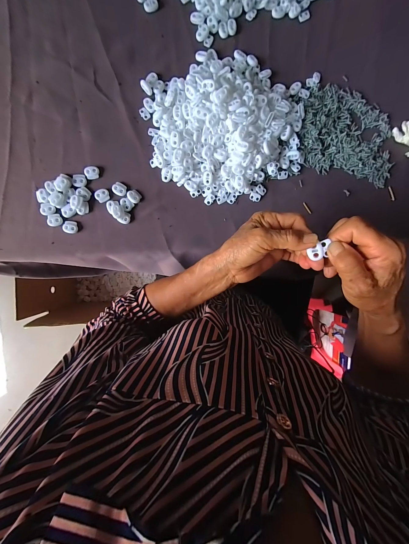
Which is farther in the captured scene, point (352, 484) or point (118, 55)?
point (118, 55)

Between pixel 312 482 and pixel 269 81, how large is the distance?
0.498m

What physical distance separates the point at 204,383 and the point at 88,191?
1.091ft

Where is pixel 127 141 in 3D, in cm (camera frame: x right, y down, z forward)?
(-12.4, -21.2, 35.3)

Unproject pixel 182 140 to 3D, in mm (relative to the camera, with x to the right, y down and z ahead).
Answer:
(-34, -207, 342)

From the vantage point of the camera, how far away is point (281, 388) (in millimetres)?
201

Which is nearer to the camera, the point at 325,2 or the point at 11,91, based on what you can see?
the point at 11,91

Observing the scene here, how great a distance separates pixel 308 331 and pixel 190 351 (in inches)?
32.84

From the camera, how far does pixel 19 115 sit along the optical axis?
1.097 ft

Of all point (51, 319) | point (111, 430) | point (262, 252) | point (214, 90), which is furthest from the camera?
point (51, 319)

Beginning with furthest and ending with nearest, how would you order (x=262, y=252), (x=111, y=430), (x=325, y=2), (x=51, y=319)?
(x=51, y=319)
(x=325, y=2)
(x=262, y=252)
(x=111, y=430)

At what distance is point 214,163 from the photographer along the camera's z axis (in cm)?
35.7

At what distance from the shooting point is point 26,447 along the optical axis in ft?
0.435

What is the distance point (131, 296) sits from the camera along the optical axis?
304 millimetres

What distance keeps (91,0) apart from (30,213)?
0.335m

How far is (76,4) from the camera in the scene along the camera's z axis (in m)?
0.330

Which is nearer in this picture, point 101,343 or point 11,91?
point 101,343

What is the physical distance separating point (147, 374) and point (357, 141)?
0.487 metres

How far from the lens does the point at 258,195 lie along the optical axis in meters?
0.374

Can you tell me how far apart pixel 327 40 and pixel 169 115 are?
1.013 feet

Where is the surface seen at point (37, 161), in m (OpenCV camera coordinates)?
(-0.262, -0.174, 0.342)

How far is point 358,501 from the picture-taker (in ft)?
0.475

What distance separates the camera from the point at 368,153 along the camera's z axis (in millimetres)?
380
